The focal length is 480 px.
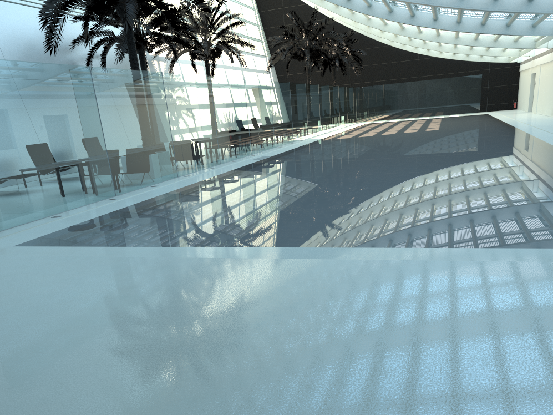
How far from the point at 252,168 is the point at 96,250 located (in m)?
8.53

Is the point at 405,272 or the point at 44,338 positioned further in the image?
the point at 405,272

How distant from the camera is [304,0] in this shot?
35.6 meters

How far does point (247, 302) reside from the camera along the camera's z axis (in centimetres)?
397

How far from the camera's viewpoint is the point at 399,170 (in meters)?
11.5

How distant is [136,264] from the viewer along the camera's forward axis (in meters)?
5.40

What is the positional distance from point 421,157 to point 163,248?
370 inches

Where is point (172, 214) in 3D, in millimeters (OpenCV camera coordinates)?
(-1787, 137, 8437)

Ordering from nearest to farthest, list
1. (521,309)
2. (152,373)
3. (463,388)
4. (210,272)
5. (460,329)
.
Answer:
(463,388) < (152,373) < (460,329) < (521,309) < (210,272)

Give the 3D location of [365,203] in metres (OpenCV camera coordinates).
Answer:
(1.43, -0.05, 7.91)

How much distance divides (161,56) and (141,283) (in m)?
23.8

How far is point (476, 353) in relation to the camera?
111 inches

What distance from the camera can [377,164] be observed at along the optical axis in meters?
12.9

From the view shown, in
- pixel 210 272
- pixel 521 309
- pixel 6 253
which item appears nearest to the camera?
pixel 521 309

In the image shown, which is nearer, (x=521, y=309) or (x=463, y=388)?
(x=463, y=388)

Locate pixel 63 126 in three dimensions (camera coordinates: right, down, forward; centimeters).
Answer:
(-408, -152, 968)

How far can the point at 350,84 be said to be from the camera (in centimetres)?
4208

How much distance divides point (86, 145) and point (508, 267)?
28.3ft

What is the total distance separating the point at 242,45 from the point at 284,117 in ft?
18.8

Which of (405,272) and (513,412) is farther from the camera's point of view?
(405,272)

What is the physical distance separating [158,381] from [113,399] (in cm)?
28

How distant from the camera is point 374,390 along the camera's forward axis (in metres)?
2.50

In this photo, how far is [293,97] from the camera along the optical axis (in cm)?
2425
